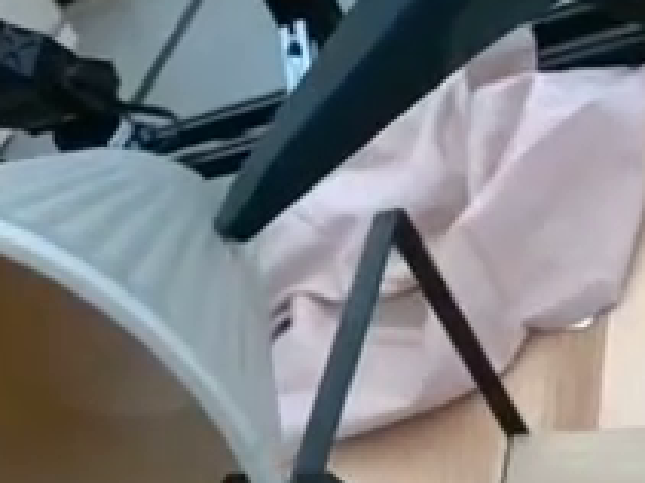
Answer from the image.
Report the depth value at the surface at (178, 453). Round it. ~16cm
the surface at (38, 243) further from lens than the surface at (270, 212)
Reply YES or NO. NO
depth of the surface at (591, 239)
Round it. ~55cm
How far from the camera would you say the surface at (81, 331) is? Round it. ~16cm
